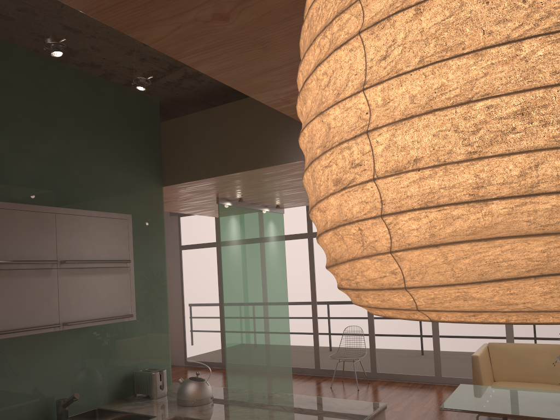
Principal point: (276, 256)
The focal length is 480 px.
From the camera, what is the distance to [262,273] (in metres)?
5.60

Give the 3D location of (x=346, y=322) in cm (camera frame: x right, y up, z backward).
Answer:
(118, -110, -808)

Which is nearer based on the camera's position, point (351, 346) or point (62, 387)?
point (62, 387)

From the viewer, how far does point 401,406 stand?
6.25 m

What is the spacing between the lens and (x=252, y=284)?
5415 millimetres

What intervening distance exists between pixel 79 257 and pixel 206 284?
262 inches

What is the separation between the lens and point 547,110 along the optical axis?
264mm

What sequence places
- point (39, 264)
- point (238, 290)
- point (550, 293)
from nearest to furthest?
point (550, 293) < point (39, 264) < point (238, 290)

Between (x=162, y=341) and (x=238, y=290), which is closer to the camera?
(x=162, y=341)

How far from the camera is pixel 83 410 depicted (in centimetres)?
343

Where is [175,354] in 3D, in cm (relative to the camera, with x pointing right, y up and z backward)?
(-211, -203, -1010)

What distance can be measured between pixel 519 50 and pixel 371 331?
784 centimetres

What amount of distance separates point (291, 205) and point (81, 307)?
3.31 metres

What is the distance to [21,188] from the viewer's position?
3.15 metres

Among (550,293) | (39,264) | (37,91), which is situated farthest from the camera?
(37,91)

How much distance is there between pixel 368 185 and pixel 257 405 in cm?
320

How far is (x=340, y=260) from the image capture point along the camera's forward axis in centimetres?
40

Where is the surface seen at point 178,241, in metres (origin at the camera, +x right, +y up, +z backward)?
(-2.06, 0.31, -10.08)

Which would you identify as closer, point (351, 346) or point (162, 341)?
point (162, 341)

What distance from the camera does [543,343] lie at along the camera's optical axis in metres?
6.58

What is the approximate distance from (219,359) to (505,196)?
952 centimetres

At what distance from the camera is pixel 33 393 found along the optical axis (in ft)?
10.3

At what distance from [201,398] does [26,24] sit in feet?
8.73
